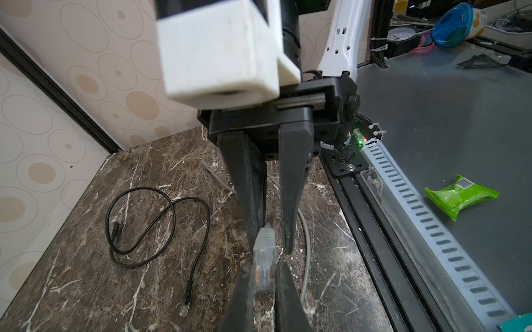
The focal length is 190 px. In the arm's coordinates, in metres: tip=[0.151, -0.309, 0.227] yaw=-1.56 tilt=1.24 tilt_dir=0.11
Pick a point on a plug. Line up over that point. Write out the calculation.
Plug: at (263, 267)
Where the gripper would land: (261, 273)
Offset right in the picture ≈ 0.002 m
Offset up in the picture ≈ 0.001 m
Picture right, in the arm's axes = (cos(yaw), sin(yaw)) = (cos(-1.56), sin(-1.56)) = (0.011, -1.000)
Picture up, in the arm's axes = (-sin(yaw), cos(yaw)) = (1.000, 0.011)
Move = offset right × picture right + offset up × picture up = 0.002 × (0.011, -1.000) + 0.001 × (1.000, 0.011) = (0.001, -0.002) m
Goal = tip + move = (0.151, -0.309) + (0.001, -0.002) = (0.152, -0.311) m
Length of the move = √(0.001² + (-0.002)²) = 0.002 m
Already lined up (within 0.02 m)? 0.002 < 0.02, so yes
